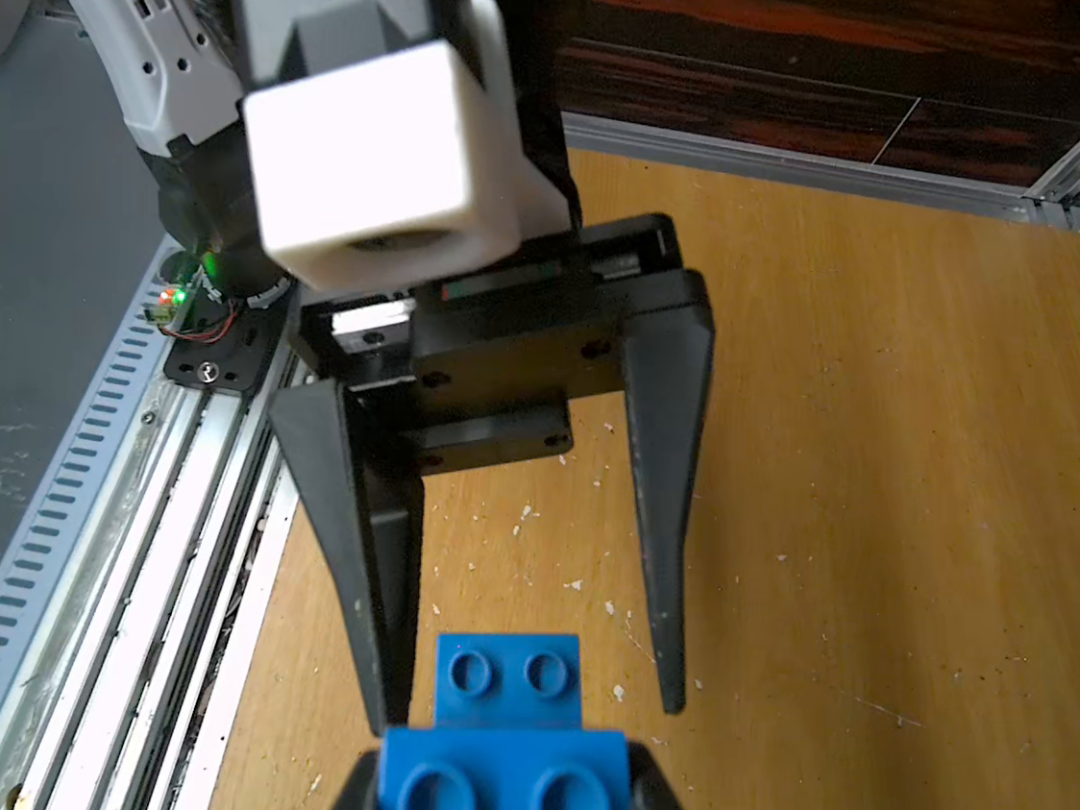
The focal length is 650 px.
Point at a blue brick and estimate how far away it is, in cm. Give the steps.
Position in the image: (505, 675)
Edges: (437, 679), (580, 681)
Size in the image = √((580 - 437)² + (681 - 679)²) = 143 px
Real size ≈ 2.2 cm
Distance = focal length · real size / size in the image = 650 · 2.2 / 143 = 10.0 cm
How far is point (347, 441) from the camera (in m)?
0.147
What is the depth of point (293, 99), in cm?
8.1
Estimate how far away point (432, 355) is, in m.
0.151
